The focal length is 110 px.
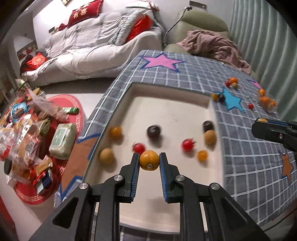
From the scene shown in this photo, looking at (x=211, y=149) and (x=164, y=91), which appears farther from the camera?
(x=164, y=91)

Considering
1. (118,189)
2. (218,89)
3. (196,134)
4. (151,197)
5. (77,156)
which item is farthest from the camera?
(218,89)

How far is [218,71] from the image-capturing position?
0.44 m

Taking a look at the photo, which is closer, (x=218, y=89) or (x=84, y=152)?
(x=84, y=152)

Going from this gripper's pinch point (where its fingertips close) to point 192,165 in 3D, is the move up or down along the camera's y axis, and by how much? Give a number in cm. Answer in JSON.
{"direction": "down", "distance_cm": 3.3}

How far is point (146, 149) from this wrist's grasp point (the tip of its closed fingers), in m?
0.07

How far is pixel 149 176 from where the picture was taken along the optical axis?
17.2 cm

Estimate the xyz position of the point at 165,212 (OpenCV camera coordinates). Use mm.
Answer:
(24, 130, 137)

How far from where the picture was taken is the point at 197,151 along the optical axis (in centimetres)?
19.8

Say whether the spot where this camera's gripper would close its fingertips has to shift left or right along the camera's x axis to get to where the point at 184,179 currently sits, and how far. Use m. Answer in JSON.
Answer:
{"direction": "right", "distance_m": 0.026}

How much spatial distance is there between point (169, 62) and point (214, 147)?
41.3 centimetres

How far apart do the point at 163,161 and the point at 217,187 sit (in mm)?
54

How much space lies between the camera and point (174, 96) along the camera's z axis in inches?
10.96

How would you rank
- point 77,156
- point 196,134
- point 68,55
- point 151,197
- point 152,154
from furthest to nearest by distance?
point 68,55 → point 196,134 → point 77,156 → point 151,197 → point 152,154

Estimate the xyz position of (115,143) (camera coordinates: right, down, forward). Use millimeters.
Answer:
(-66, 32, 208)

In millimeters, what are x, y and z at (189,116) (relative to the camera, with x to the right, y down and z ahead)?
(91, -25, 251)

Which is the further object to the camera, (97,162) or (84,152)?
(84,152)

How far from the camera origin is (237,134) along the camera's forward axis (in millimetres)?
224

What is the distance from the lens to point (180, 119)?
0.24 metres

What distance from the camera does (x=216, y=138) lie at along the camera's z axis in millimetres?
197

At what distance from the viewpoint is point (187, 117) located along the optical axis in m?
0.25

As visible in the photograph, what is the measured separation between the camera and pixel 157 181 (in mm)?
167

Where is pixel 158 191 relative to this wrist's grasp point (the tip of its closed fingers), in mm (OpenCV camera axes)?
(13, 66, 26)

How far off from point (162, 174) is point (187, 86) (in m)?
0.31

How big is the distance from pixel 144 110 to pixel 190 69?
31.4cm

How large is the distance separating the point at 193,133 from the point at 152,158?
0.475 feet

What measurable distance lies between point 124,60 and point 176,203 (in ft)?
3.53
